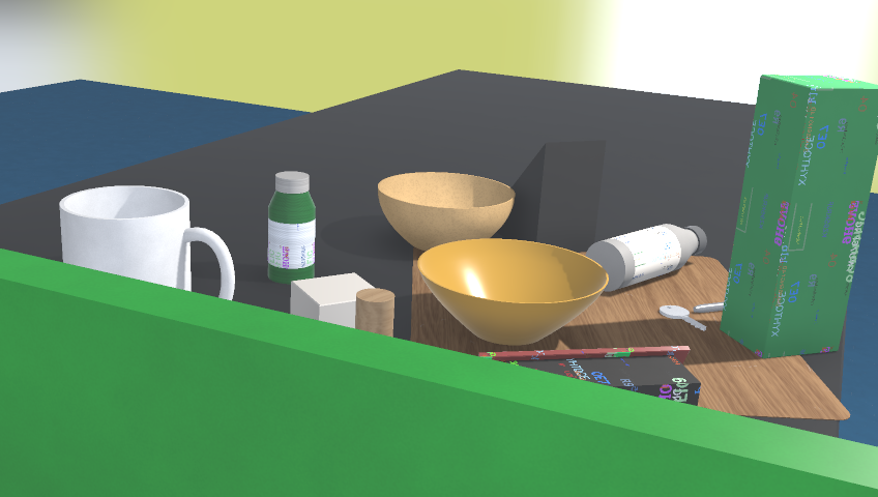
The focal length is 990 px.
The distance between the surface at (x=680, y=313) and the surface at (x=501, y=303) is 8.7 inches.
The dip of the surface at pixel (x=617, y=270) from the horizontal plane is 90 degrees.
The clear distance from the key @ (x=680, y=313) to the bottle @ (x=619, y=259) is 1.6 inches.
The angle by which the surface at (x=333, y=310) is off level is 89 degrees.
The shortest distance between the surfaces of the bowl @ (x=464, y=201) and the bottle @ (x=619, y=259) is 3.9 inches.
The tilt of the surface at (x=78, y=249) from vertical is 0 degrees.
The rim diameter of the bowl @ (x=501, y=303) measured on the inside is 6.0 inches.
